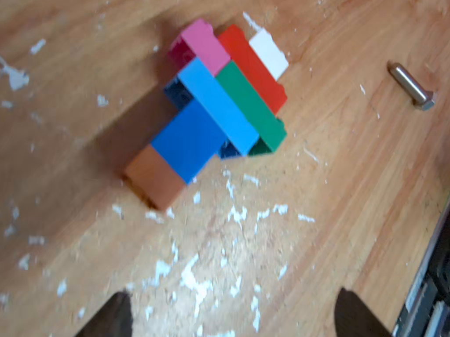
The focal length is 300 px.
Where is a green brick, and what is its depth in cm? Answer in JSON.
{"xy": [232, 79], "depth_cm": 19.5}
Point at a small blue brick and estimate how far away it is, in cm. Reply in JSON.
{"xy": [191, 138], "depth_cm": 17.7}
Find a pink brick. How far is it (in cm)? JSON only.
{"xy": [196, 43], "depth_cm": 18.8}
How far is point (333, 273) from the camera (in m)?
0.26
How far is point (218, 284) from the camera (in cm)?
20.4
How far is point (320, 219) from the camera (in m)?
0.26
